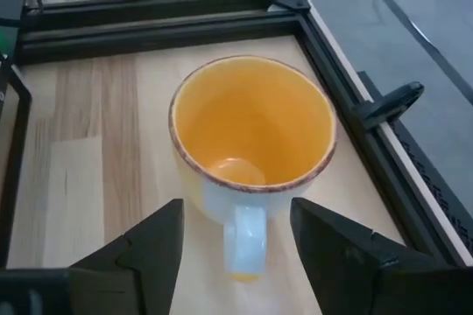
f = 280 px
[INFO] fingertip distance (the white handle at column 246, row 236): 37 millimetres
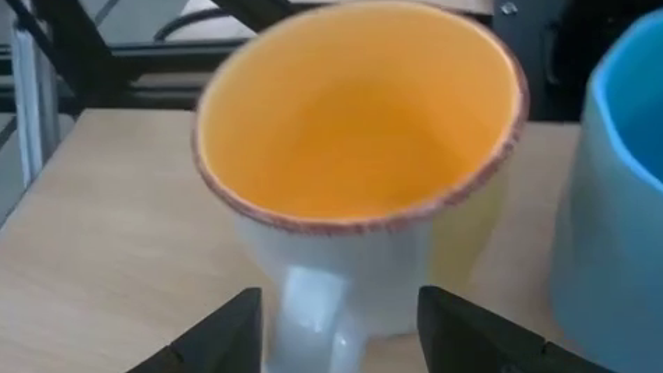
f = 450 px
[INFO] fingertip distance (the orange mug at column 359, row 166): 80 millimetres
